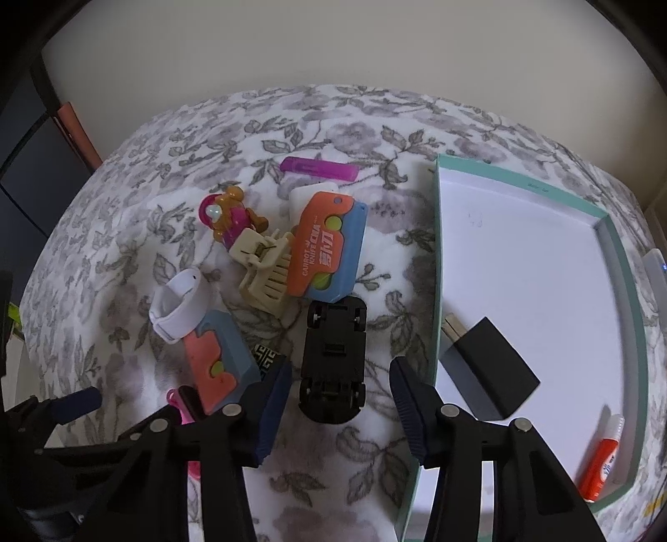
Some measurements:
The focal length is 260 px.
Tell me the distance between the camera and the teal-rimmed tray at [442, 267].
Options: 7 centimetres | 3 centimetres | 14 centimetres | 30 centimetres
14 centimetres
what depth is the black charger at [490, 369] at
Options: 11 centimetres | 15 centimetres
11 centimetres
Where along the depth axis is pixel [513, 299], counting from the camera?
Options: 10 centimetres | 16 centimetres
16 centimetres
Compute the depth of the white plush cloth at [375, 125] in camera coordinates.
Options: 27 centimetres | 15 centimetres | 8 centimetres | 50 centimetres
27 centimetres
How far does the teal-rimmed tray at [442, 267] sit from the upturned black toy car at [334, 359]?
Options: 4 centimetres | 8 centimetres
8 centimetres
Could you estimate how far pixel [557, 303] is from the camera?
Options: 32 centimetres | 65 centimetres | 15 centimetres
15 centimetres
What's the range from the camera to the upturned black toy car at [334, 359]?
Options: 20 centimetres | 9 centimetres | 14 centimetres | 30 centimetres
14 centimetres
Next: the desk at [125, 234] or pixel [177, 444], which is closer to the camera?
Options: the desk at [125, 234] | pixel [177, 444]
pixel [177, 444]
